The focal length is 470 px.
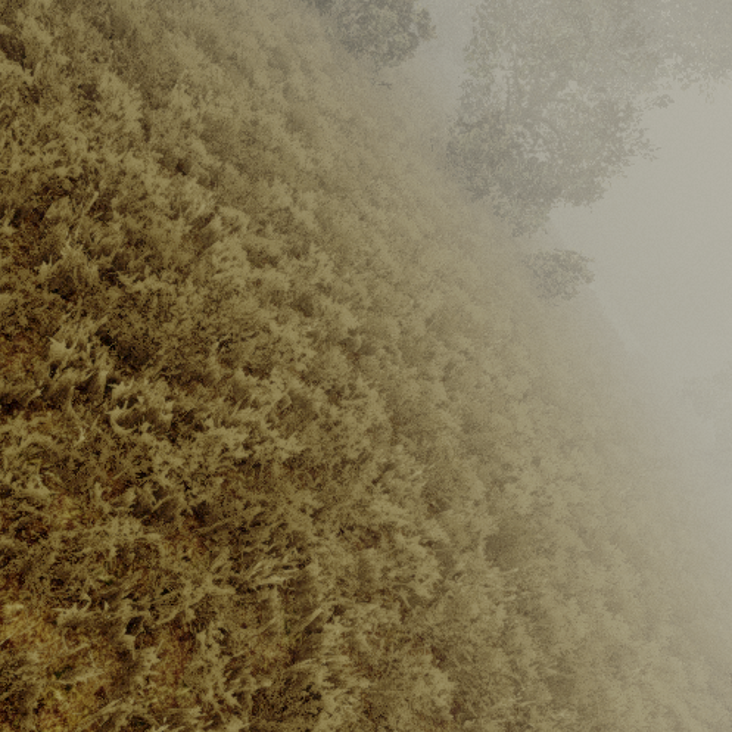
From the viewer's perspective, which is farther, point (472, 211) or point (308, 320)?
point (472, 211)

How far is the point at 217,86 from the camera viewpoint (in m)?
7.58

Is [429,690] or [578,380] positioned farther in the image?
[578,380]

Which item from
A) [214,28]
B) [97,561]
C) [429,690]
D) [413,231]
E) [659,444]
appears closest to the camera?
[97,561]

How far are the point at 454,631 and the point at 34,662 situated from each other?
3.87 meters

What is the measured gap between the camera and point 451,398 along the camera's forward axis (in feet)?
28.0

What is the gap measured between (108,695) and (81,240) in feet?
12.1

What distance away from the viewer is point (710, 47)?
17.6 m

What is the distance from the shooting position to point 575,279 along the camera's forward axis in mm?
20053

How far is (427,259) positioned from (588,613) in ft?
23.8

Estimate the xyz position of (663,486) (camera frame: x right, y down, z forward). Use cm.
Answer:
(1076, 444, 1733)

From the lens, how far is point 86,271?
13.0 feet

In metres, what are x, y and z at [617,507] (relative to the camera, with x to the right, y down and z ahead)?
(6.25, 3.56, 11.79)

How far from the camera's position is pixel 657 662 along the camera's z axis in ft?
26.5

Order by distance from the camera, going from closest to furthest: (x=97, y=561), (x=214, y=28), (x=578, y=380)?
(x=97, y=561) < (x=214, y=28) < (x=578, y=380)

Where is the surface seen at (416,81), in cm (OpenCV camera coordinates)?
(240, -1393, 2481)

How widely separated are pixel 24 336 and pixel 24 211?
1.23m

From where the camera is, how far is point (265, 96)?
9.04 m

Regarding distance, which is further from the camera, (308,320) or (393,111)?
(393,111)

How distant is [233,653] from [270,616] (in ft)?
1.79

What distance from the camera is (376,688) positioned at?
158 inches

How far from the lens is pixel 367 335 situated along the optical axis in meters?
7.10
